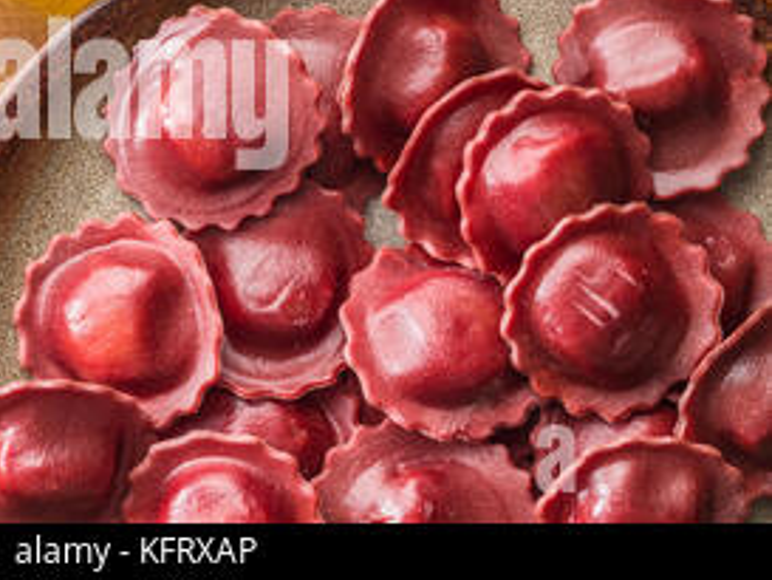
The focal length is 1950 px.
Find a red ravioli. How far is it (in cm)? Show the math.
Pixel: (419, 482)
Opposite edges: (318, 476), (527, 488)
Size in pixels = √((527 − 318)² + (488 − 476)²) = 209 px
True size ≈ 5.0 cm
Depth = focal length × true size / size in pixels = 1950 × 5.0 / 209 = 46.7 cm
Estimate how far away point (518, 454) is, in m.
0.472
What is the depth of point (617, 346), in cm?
45.5
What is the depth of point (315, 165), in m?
0.479
